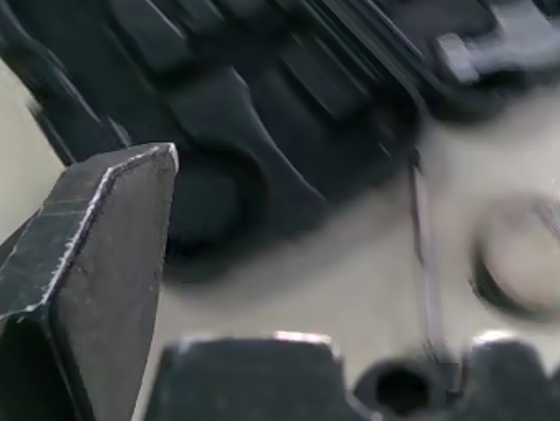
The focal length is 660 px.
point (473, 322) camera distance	24.5 centimeters.
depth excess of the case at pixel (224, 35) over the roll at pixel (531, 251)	5.3 centimeters.
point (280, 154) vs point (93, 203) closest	Point (93, 203).
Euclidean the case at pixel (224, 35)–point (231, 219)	9.5 centimeters.
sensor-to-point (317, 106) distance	28.4 centimeters.
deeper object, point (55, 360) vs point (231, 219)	Point (231, 219).
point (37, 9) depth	31.4 centimeters.
